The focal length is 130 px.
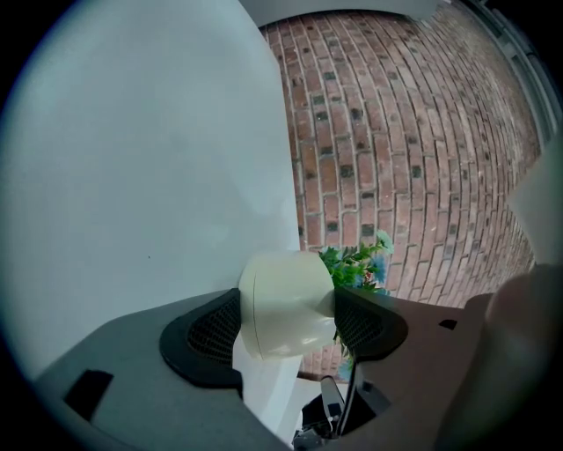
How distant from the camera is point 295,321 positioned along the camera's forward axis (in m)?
0.073

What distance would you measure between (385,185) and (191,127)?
47.4cm

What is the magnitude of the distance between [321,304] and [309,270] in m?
0.024

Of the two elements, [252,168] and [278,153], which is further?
[278,153]

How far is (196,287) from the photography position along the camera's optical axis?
0.102 metres

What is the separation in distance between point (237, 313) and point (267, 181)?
0.729 ft

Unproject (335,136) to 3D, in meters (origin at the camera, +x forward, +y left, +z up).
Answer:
(0.360, -0.160, 0.275)

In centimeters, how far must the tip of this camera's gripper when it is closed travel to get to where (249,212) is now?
12.1

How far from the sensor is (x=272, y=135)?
10.59 inches

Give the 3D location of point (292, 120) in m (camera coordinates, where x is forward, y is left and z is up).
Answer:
(0.384, -0.027, 0.353)

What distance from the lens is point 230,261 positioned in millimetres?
147

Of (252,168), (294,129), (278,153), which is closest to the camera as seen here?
(252,168)

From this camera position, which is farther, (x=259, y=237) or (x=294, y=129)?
(x=294, y=129)

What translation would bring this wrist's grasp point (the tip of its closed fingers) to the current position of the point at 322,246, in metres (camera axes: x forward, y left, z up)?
(0.345, -0.125, -0.024)

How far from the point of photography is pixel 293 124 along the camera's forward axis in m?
0.387

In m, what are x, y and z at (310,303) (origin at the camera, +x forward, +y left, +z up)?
(0.076, -0.016, -0.050)

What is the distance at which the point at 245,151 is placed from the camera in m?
0.180

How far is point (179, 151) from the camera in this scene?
0.287ft

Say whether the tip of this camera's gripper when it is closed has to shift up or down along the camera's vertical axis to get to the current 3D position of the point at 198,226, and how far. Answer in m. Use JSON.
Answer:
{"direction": "up", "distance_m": 0.051}

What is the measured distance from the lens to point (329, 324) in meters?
0.077

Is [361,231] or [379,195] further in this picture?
[361,231]

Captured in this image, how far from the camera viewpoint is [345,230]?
0.418 metres

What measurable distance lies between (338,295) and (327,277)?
0.047 feet

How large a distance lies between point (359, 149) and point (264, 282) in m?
0.450

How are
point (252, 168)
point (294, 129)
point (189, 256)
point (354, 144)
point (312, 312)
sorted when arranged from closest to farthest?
1. point (312, 312)
2. point (189, 256)
3. point (252, 168)
4. point (354, 144)
5. point (294, 129)

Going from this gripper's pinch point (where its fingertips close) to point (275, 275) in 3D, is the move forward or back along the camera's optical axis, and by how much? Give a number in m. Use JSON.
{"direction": "back", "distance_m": 0.029}

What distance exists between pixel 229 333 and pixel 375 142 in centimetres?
51.6
